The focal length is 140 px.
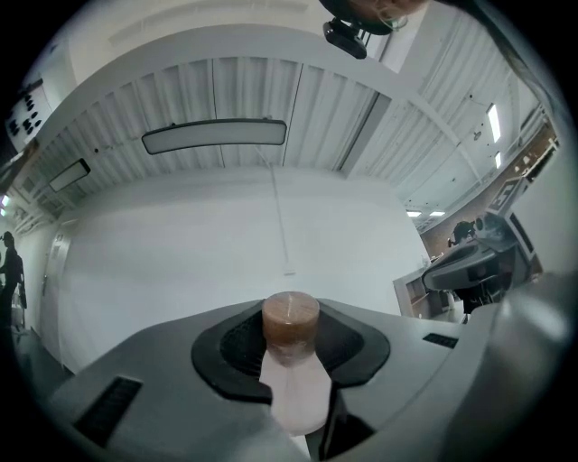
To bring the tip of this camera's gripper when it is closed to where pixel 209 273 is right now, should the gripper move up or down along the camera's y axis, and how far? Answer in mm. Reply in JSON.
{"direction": "down", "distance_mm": 265}

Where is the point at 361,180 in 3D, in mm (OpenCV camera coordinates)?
(1094, -788, 1893)

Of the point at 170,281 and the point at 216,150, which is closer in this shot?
the point at 170,281

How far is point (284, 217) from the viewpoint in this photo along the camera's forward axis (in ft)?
4.134

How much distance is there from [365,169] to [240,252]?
7.124ft

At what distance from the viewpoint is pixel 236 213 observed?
1.187 meters

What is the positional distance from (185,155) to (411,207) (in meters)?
5.502

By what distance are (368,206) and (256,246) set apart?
1.465 m

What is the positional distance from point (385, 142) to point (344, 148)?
67.1cm

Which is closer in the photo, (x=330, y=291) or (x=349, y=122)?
(x=330, y=291)

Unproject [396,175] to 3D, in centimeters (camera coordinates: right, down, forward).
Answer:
(201.9, -106.8, 212.9)

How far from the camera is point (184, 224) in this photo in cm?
103.5

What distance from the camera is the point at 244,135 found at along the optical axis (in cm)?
89.6

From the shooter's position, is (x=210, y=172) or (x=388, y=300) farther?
(x=210, y=172)

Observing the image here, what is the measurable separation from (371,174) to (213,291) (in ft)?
8.810

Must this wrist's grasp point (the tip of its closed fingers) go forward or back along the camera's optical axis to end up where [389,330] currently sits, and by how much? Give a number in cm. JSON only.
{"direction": "back", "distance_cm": 5.9}

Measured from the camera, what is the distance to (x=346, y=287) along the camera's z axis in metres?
1.043

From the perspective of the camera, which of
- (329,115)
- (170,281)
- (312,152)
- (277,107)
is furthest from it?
(312,152)

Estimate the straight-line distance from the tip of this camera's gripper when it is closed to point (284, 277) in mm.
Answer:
941

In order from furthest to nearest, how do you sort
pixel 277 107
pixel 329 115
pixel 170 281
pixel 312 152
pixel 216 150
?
pixel 312 152 → pixel 216 150 → pixel 329 115 → pixel 277 107 → pixel 170 281

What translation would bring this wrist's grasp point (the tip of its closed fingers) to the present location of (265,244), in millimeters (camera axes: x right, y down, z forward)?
(-210, 54, 993)

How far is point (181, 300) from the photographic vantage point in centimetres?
76.0

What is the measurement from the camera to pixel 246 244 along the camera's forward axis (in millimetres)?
1068

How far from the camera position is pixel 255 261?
3.337 ft

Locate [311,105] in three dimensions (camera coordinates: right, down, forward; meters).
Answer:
(0.195, -1.203, 1.019)

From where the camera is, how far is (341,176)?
1.806m

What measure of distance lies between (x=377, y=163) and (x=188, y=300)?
9.380ft
